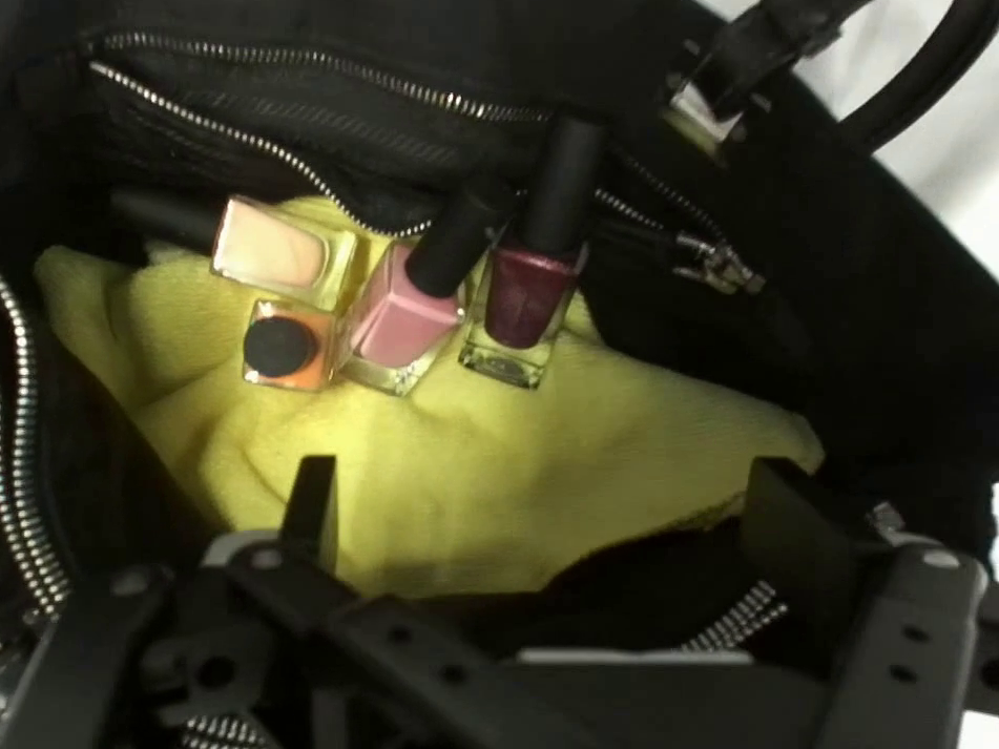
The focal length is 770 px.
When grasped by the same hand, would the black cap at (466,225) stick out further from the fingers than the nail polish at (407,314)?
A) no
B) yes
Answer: A) no
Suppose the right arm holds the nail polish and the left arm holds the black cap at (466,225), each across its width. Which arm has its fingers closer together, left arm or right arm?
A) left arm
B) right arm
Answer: A) left arm
